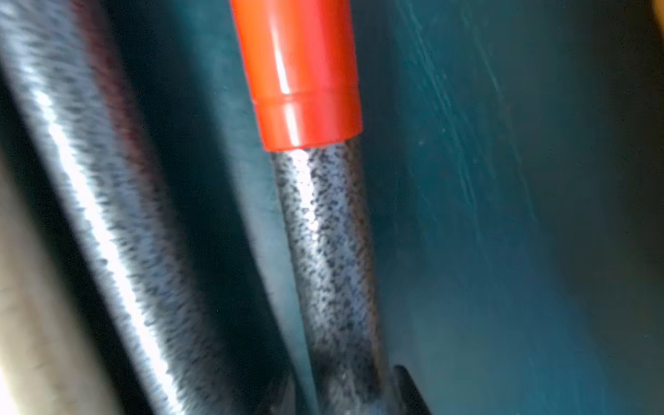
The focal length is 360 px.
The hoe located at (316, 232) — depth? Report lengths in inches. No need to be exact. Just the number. 3
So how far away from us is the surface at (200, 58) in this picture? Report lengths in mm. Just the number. 94
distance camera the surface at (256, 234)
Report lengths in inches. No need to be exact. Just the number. 4
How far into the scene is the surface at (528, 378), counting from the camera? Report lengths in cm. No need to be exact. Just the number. 13
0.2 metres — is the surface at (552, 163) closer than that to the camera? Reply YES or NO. YES.
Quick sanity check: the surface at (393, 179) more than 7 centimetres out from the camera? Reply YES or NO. YES.
